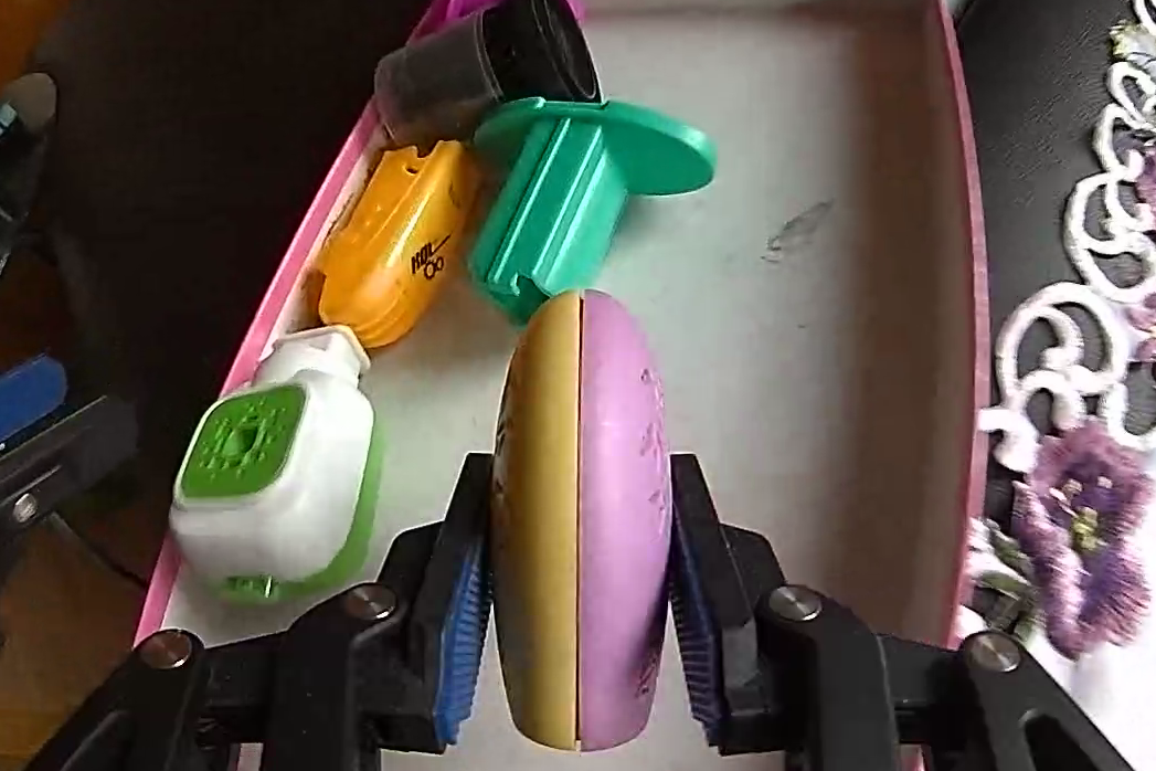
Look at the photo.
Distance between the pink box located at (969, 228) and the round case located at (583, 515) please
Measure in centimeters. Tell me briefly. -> They're about 11.8 cm apart.
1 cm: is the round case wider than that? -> yes
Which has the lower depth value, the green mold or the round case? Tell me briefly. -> Looks like the round case.
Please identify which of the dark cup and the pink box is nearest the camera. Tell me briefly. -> Pretty sure it's the pink box.
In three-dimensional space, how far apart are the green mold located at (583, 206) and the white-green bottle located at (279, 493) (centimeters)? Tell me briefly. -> Straight line: 10.4 cm.
